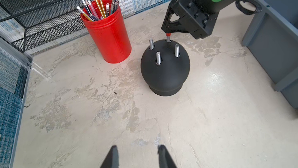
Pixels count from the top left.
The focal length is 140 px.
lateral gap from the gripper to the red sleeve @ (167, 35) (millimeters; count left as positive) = -60
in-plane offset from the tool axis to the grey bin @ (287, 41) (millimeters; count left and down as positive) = -296, -22
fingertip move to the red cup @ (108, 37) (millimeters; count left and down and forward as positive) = 82, -8, 311
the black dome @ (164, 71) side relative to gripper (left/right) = right
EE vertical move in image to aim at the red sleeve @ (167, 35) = up
